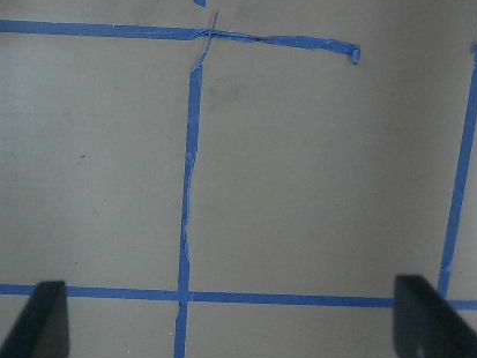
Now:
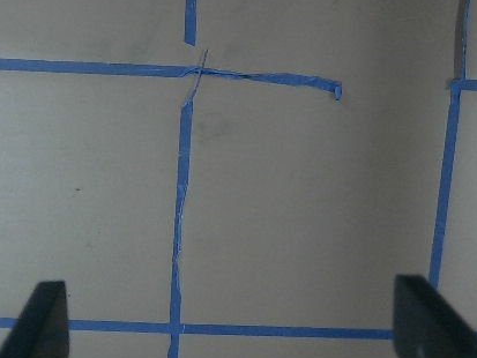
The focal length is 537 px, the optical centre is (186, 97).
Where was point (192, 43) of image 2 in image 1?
[202, 3]
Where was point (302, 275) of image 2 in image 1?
[313, 244]
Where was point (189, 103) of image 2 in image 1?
[199, 67]
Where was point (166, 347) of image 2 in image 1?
[174, 314]
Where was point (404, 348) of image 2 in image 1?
on the gripper
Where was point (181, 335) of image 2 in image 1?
[190, 303]
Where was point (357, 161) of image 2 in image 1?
[374, 128]
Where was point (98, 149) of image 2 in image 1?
[104, 115]
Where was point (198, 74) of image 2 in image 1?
[208, 36]
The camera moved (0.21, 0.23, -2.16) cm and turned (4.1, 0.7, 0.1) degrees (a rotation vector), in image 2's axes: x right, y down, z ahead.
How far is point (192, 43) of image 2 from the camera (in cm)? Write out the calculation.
Same point in image 1: (202, 3)
Lens distortion: small
With the camera's turn undone = (202, 3) rotated by (-4.1, -0.7, -0.1) degrees = (195, 42)
Parallax in x = 195 − 192 = 3 px, too small to triangulate
Estimated depth ≈ 46.3 cm
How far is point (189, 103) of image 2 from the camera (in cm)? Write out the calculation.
Same point in image 1: (199, 67)
Lens distortion: small
With the camera's turn undone = (199, 67) rotated by (-4.1, -0.7, -0.1) degrees = (192, 105)
Parallax in x = 192 − 189 = 3 px, too small to triangulate
Estimated depth ≈ 47.0 cm
